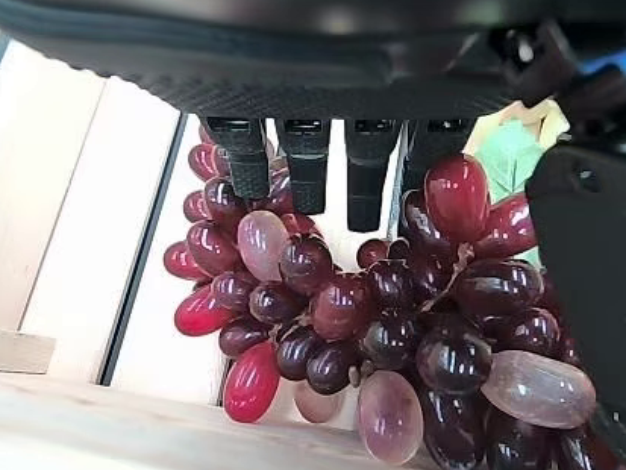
Question: Which one is closer up, the spot at column 252, row 434 or the spot at column 275, row 343?
Answer: Should be the spot at column 252, row 434.

Question: When you look at this picture and think about how far things are from the camera, which would you say is nearer, the spot at column 90, row 144 or the spot at column 244, row 413?
Answer: The nearer one is the spot at column 244, row 413.

Question: From where the camera stands, is the spot at column 185, row 307 or the spot at column 158, row 49 closer?
Answer: The spot at column 158, row 49 sits closer.

Question: How far is the spot at column 510, row 322 from me, looking through this camera?
Answer: About 5.0 in from the camera.

Question: Distance between the spot at column 158, row 49 and the spot at column 275, row 343 please
Answer: I get 4.6 in.

